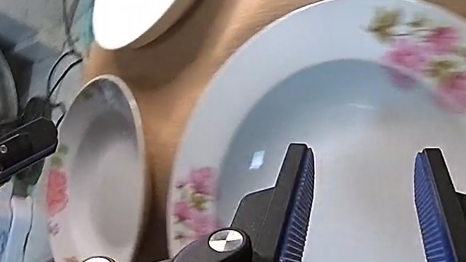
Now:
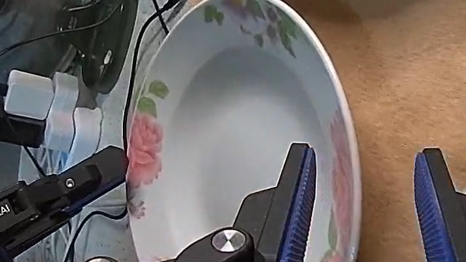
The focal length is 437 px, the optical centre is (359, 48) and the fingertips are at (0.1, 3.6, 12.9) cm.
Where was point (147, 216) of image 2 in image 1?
[62, 234]
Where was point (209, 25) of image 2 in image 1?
[88, 101]
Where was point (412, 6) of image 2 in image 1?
[180, 73]
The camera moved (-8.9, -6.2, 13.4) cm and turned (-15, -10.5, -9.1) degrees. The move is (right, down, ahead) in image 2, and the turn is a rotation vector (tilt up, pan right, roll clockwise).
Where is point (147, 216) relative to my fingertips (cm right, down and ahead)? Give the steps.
Same point in image 1: (62, 234)
Lens distortion: too large to triangulate
Estimated depth ≈ 22.0 cm
Right of the camera ≈ -12.4 cm
Down from the camera ≈ 9.8 cm
Offset = (right, down, depth) - fingertips = (-12.4, 9.8, 22.0) - (0.1, 3.6, 12.9) = (-12.5, 6.2, 9.1) cm
Between the fingers? no
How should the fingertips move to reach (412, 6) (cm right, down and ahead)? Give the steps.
Same point in image 1: (180, 73)
Lens distortion: too large to triangulate
Estimated depth ≈ 17.3 cm
Right of the camera = (x - centre x) * depth / focal length = (412 - 359) * 17.3 / 437 = 2.1 cm
Down from the camera = (y - centre y) * depth / focal length = (6 - 48) * 17.3 / 437 = -1.7 cm
Offset = (right, down, depth) - fingertips = (2.1, -1.7, 17.3) - (0.1, 3.6, 12.9) = (2.0, -5.3, 4.4) cm
Between the fingers? no
